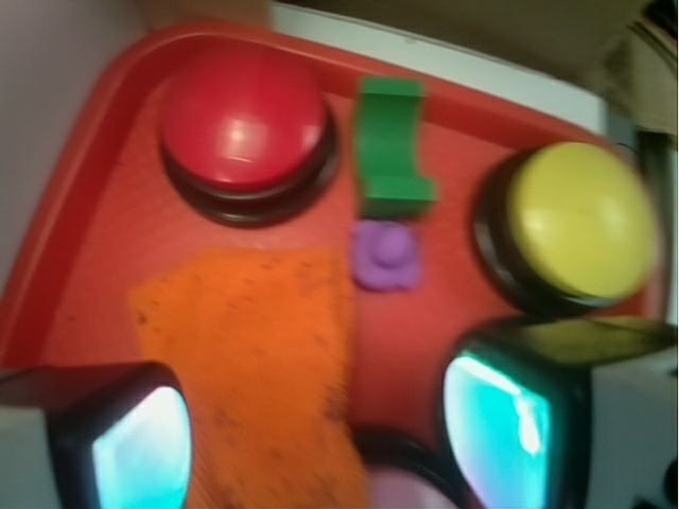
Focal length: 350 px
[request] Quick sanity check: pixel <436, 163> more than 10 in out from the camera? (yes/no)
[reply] No.
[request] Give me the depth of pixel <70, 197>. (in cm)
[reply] Roughly 15.4 cm.
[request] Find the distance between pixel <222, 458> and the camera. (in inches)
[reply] Roughly 4.8 in.
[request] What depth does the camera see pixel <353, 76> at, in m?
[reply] Roughly 0.176 m.
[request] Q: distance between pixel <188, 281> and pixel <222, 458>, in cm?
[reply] Roughly 6.8 cm.
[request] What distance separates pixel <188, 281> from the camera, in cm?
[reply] Roughly 14.3 cm.
